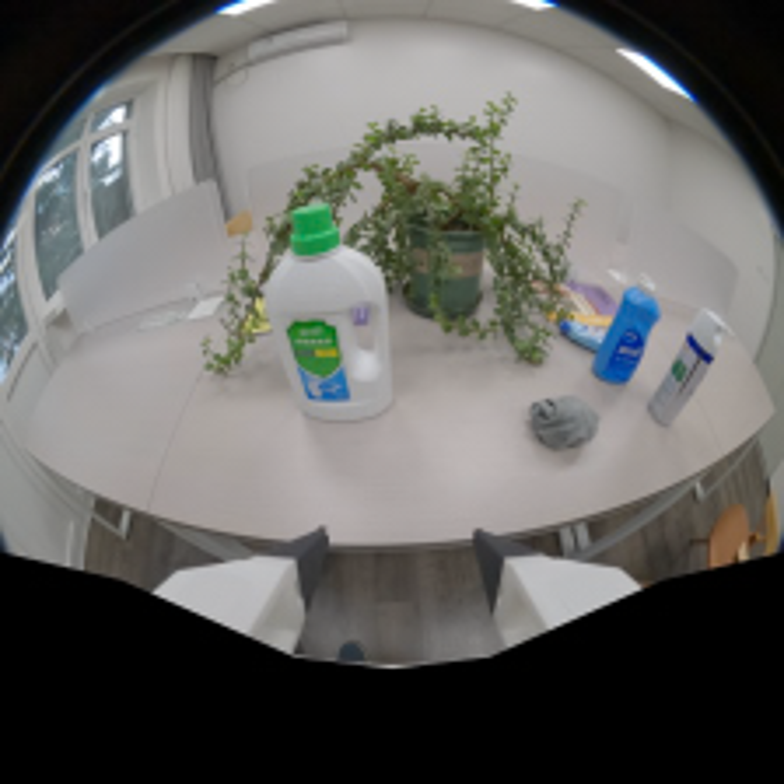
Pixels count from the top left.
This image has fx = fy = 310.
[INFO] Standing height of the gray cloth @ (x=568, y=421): 2.2 inches
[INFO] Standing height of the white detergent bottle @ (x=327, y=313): 9.7 inches
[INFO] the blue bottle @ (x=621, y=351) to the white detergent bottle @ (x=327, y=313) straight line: 16.9 inches
